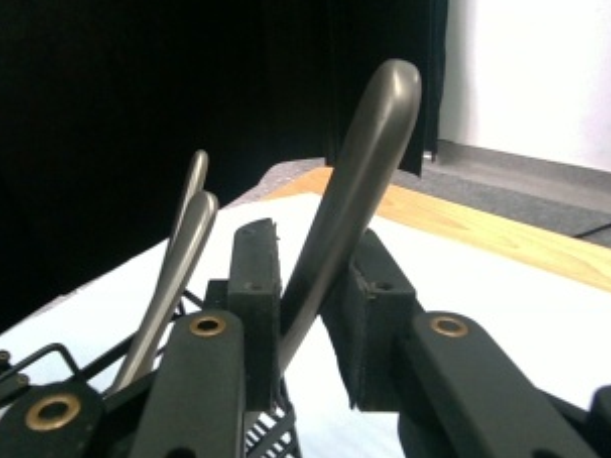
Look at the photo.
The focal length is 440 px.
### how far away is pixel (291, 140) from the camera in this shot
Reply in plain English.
The distance from the camera to pixel (291, 140) is 1.61 m.

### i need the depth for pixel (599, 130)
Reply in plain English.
As far as I can tell, pixel (599, 130) is 1.58 m from the camera.

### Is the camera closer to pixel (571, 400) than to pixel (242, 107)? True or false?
true

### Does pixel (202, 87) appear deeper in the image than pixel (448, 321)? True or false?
true

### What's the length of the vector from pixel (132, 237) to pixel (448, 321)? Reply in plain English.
A straight line from pixel (132, 237) to pixel (448, 321) would be 1.32 m long.

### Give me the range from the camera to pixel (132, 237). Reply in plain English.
Measured from the camera, pixel (132, 237) is 1.28 m away.

